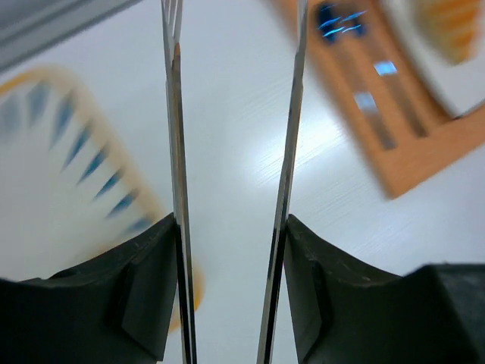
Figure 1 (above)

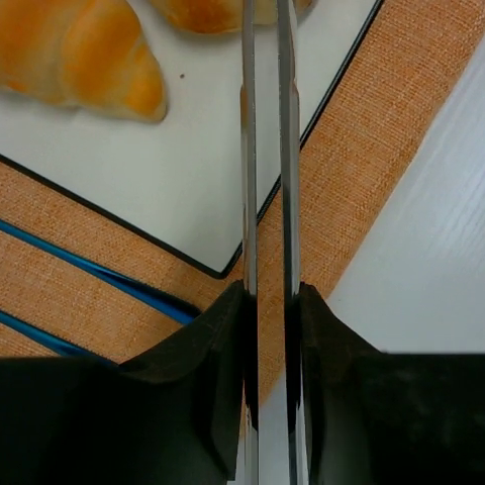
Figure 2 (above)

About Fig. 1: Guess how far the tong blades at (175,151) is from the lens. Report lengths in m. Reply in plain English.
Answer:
The depth is 0.37 m.
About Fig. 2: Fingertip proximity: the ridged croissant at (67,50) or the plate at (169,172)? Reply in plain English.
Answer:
closer: the plate
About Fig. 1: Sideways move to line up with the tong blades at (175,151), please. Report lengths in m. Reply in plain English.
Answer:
Approximately 0.08 m left.
